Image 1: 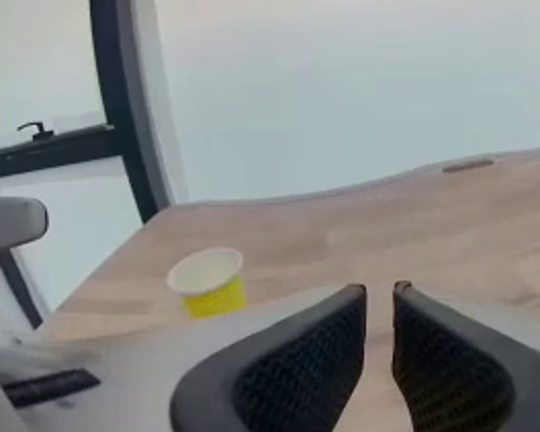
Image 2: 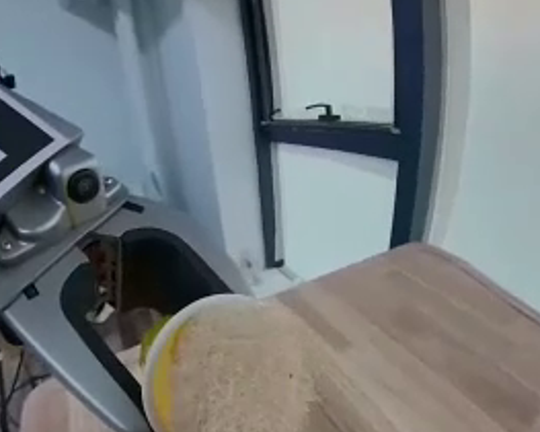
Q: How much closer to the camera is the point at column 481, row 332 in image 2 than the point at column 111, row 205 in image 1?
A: 0.731 m
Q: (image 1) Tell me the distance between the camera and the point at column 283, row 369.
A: 0.084 m
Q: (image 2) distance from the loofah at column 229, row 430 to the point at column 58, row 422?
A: 0.342 m
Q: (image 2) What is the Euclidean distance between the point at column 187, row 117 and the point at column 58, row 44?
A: 1.061 m
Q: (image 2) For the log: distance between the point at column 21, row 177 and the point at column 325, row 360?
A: 0.352 m
